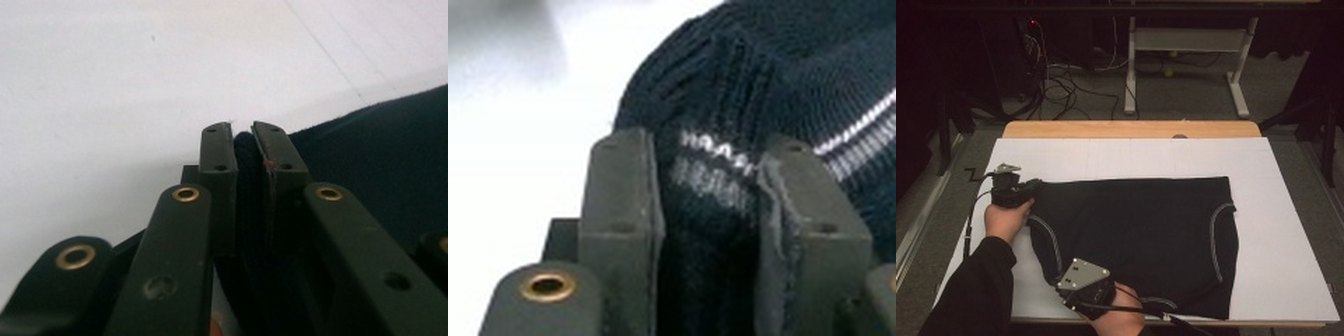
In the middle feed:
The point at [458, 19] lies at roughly 0.221 meters from the camera.
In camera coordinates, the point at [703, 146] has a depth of 0.121 meters.
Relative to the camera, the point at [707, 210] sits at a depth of 0.110 meters.
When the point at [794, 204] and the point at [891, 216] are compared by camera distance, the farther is the point at [891, 216].
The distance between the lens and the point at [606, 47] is 0.220 meters.
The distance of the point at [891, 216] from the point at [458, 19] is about 0.152 meters.
